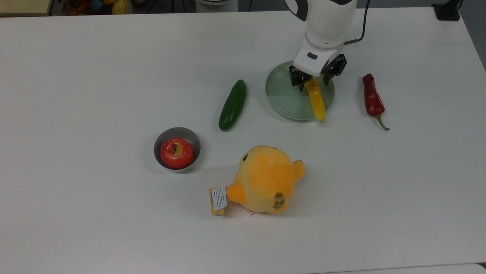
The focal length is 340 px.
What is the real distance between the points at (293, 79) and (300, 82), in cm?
3.4
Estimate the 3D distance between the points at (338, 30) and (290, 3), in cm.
11.8
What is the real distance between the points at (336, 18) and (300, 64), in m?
0.128
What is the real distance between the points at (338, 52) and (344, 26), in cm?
9.0
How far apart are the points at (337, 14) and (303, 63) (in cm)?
13.1
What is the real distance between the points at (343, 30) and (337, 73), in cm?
21.9
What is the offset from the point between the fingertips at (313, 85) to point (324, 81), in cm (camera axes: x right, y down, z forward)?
3.0, -1.0, -0.6
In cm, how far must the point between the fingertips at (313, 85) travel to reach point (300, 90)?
4.0
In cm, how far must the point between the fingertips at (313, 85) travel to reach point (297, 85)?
5.1
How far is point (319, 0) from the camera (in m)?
0.621
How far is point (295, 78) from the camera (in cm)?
85.9
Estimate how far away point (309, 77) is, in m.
0.857
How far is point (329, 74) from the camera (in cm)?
87.0
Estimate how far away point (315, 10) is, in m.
0.642
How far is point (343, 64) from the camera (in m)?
0.849
